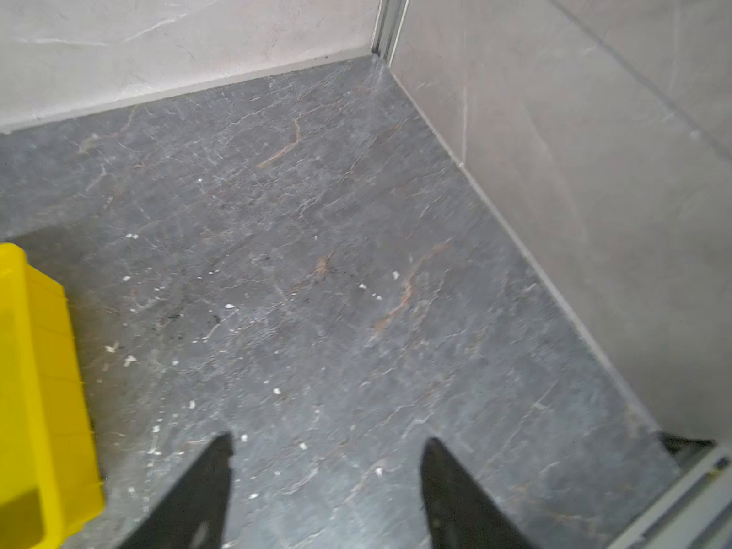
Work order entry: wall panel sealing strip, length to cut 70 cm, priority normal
(1) What distance is the spot at pixel 469,160 from the camera at? Reply in plain English.
Solution: Estimated at 53.0 cm.
(2) Estimate the camera's range to the bin at 2,360. Reply in plain English.
Solution: Depth: 25.9 cm.
(3) I'm wondering how far the bin at 2,360 is from the spot at pixel 238,261. Reply in plain English.
Solution: Straight line: 24.1 cm.
(4) Tell me whether the spot at pixel 238,261 is closer to the camera than the spot at pixel 498,256.
Solution: yes
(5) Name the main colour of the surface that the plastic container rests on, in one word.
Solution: Grey
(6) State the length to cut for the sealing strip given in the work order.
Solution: 70 cm
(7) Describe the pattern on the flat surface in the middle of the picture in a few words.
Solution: Marble-like, with pale and brownish veins
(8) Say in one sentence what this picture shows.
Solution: A mostly empty grey marbled surface with small pale specks, bordered by light panels, with part of a yellow plastic container at the left and dark, blurry gripper fingertips at the bottom.
